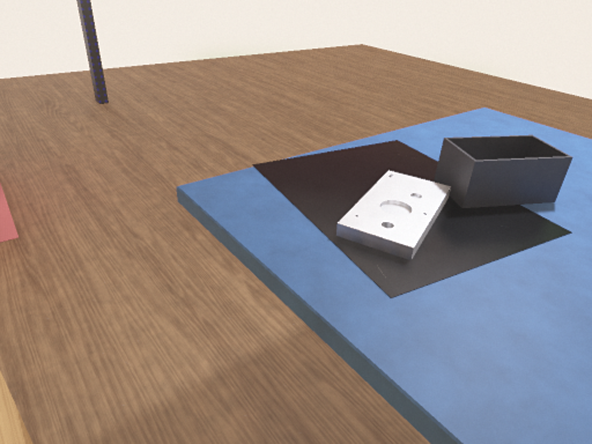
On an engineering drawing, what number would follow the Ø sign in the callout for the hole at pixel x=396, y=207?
0.044 meters
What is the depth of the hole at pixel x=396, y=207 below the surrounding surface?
0.006 meters
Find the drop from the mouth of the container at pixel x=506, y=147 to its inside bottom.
0.071 meters
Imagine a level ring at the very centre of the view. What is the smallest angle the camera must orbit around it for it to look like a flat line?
31°
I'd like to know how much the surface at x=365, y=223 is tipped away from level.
0°
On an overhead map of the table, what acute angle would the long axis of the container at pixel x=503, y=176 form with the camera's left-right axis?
11°
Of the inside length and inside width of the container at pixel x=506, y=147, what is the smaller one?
0.084 meters
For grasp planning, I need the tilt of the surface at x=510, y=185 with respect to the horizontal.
90°
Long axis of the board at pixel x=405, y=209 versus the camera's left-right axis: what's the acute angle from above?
60°
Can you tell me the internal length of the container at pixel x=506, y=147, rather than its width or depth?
0.150 meters
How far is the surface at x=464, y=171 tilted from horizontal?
90°
